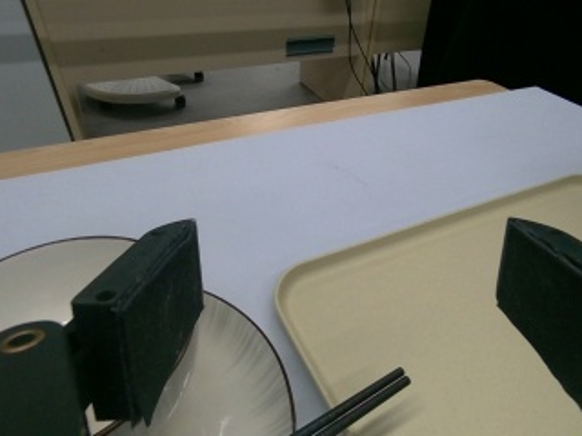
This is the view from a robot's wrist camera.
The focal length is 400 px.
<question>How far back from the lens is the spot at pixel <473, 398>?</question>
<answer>around 8.6 in</answer>
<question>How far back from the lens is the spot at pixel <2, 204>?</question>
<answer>around 13.5 in</answer>
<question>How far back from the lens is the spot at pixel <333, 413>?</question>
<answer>around 7.1 in</answer>
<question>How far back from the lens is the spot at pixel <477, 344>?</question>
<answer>around 9.7 in</answer>
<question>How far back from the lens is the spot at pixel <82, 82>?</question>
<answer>around 49.4 in</answer>
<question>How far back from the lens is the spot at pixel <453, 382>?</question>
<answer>around 8.9 in</answer>
